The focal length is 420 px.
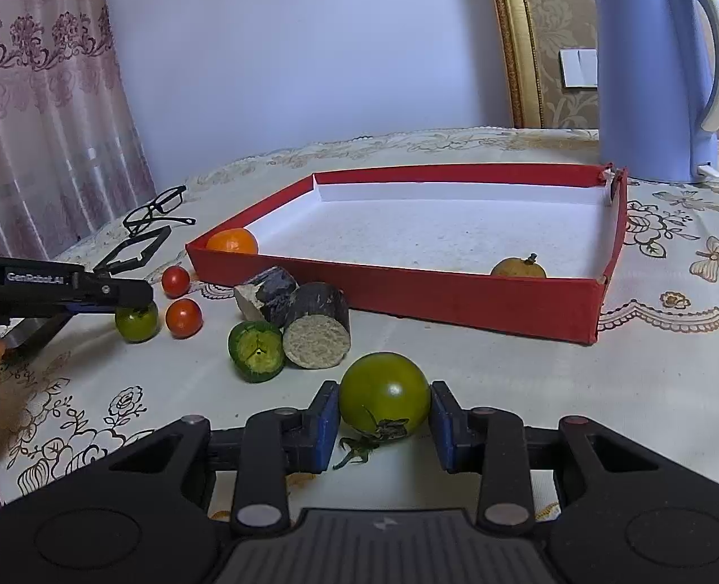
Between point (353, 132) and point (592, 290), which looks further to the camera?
point (353, 132)

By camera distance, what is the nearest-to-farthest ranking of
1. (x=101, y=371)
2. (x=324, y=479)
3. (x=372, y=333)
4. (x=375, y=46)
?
(x=324, y=479), (x=372, y=333), (x=101, y=371), (x=375, y=46)

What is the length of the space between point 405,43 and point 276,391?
102.2cm

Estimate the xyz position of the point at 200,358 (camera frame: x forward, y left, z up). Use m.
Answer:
(0.250, 0.100, -0.042)

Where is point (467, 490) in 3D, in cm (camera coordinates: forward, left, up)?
(13.4, -3.7, -7.0)

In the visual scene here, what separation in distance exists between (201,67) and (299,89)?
35.7 cm

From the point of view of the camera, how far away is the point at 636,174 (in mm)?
365

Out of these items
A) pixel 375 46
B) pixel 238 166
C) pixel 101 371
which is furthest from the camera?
pixel 375 46

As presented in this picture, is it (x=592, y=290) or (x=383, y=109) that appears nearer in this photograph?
(x=592, y=290)

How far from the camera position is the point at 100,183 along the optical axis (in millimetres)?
1240

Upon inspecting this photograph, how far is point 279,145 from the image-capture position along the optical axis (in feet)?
3.92

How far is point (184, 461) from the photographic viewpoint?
0.07 meters

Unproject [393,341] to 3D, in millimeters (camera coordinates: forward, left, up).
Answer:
(222, -18, -26)

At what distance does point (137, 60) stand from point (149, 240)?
42.81 inches

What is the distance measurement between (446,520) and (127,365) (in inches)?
10.71

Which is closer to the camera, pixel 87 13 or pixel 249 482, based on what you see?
pixel 249 482

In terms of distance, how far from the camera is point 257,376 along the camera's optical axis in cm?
21.1

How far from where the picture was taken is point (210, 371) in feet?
0.77

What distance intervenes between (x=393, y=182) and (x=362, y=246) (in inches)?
4.34

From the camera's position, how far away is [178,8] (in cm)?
103.7

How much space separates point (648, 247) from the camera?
9.56 inches

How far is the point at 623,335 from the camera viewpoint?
17.9 centimetres

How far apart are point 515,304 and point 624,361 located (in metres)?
0.06
